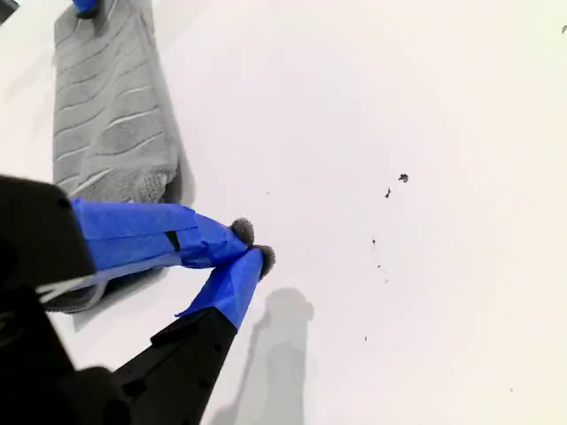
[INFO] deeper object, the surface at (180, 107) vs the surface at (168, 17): surface at (168, 17)
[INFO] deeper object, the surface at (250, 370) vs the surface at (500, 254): surface at (250, 370)
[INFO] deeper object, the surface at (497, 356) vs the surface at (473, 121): surface at (473, 121)
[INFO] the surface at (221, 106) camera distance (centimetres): 24
